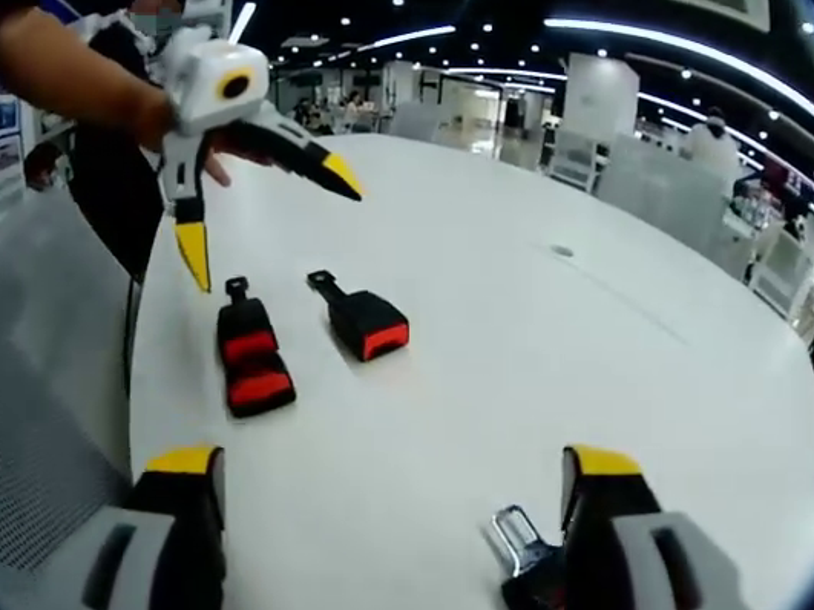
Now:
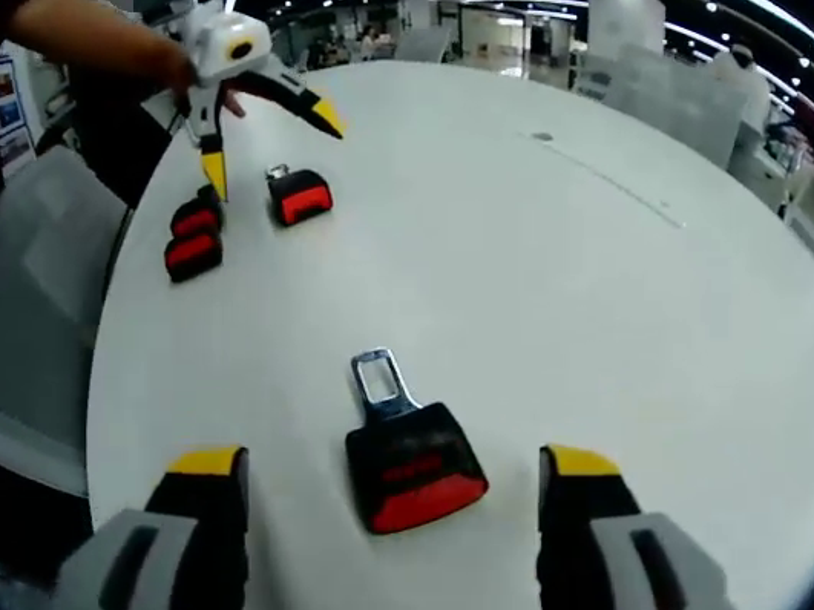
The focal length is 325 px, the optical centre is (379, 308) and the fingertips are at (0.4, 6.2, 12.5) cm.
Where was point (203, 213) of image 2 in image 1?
[261, 336]
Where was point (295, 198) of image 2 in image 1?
[377, 336]
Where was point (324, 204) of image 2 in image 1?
[399, 342]
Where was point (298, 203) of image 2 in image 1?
[378, 340]
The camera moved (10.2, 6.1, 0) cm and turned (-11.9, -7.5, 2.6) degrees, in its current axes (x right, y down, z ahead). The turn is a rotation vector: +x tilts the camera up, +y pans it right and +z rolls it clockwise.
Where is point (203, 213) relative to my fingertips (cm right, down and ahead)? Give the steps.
In image 1: (261, 336)
Lens distortion: too large to triangulate
Depth by eye ≈ 26.3 cm
Right of the camera ≈ -16.5 cm
Down from the camera ≈ -8.9 cm
From the fingertips = (right, down, depth) - fingertips = (-16.5, -8.9, 26.3) - (0.4, 6.2, 12.5) = (-16.9, -15.1, 13.8) cm
Would the fingertips close on that exact spot? no
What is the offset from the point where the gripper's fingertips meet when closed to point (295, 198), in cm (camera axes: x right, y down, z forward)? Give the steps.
In image 1: (377, 336)
Lens distortion: small
Without the rotation = (377, 336) rotated by (11.9, 7.5, -2.6) degrees = (420, 267)
Disparity in x = 420 - 295 = 125 px
Pixels from centre = 420 - 379 = 41 px
Depth = (focal length · move right - pixels from centre · move ahead) / disparity = (325 · 10.2 - 41 · 0) / 125 = (3315 - 0) / 125 = 3315 / 125 = 26.5 cm
Right of the camera ≈ -7.3 cm
Down from the camera ≈ -9.6 cm
From the fingertips = (right, down, depth) - fingertips = (-7.3, -9.6, 26.5) - (0.4, 6.2, 12.5) = (-7.7, -15.8, 14.0) cm
Would the fingertips close on that exact spot? no
